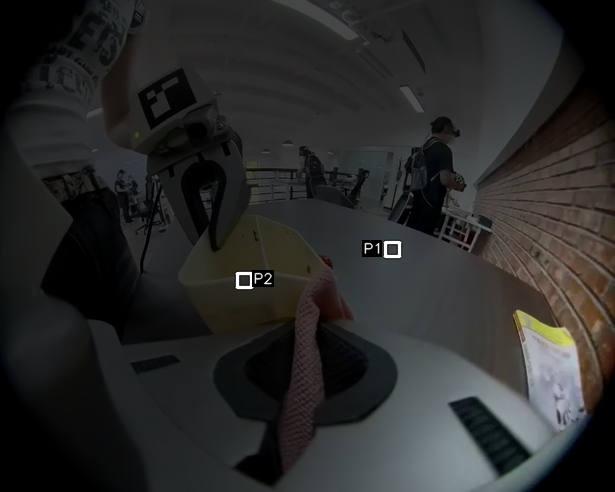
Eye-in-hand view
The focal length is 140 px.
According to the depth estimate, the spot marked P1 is 348 mm from the camera.
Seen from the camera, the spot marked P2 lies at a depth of 73 mm.
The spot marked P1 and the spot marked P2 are 372 mm apart.
